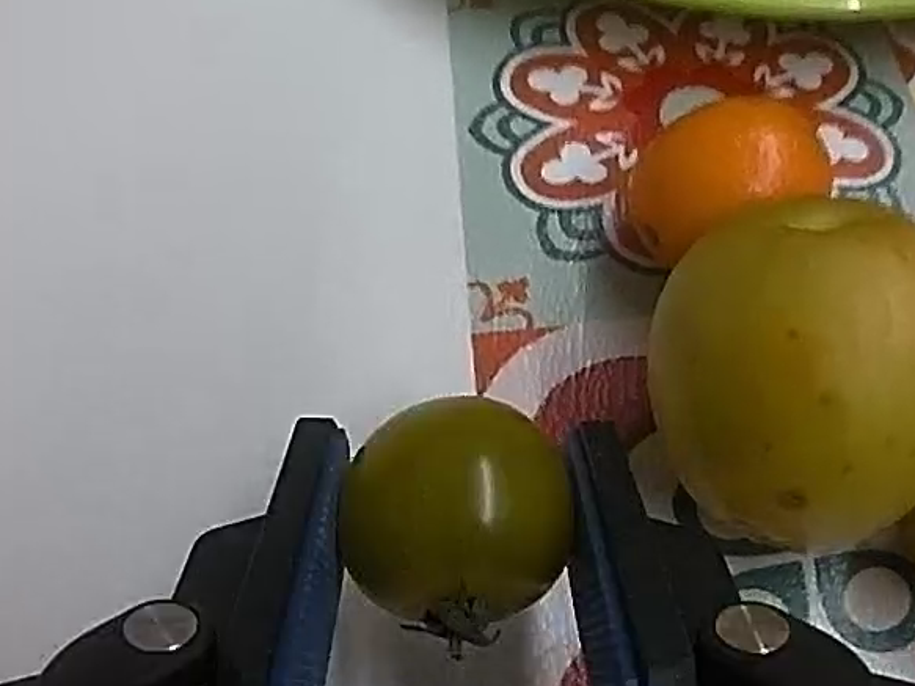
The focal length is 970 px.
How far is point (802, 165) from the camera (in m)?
0.152
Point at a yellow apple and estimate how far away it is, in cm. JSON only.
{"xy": [813, 371], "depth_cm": 10.9}
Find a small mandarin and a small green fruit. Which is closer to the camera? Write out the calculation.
Small mandarin: at (724, 167), depth ≈ 15.0 cm
Small green fruit: at (455, 520), depth ≈ 9.8 cm
Comparison: 9.8 < 15.0
Answer: small green fruit
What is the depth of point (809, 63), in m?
0.200
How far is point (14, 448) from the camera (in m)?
0.156
